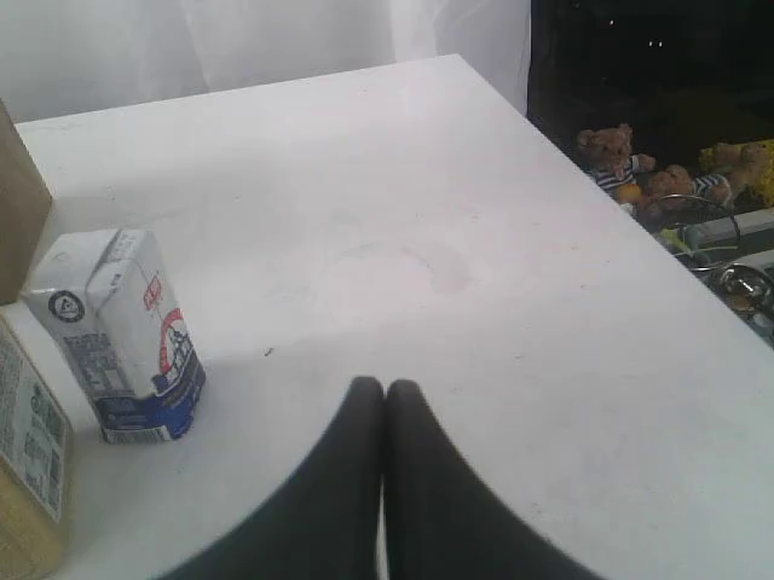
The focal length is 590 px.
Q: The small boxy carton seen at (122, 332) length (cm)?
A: Roughly 11.2 cm at its longest.
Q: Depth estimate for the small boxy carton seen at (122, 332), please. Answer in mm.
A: It's roughly 265 mm from the lens.
